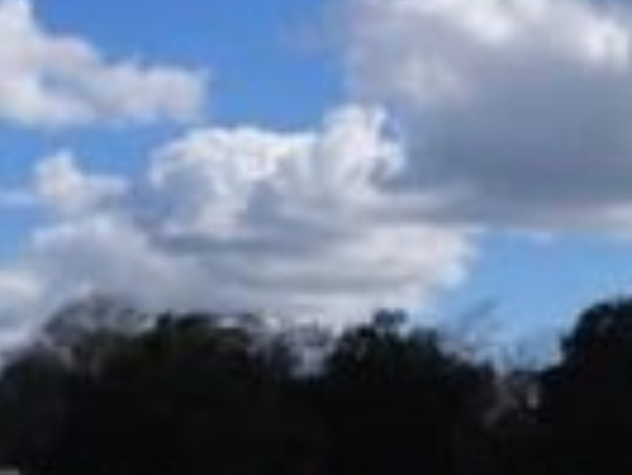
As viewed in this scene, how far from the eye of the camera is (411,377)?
7038 cm

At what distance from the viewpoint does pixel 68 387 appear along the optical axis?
256ft

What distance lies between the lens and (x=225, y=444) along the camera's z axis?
6627 cm

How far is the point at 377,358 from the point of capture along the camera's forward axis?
70.7 meters

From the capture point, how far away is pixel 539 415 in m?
67.7

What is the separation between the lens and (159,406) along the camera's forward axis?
6707 centimetres
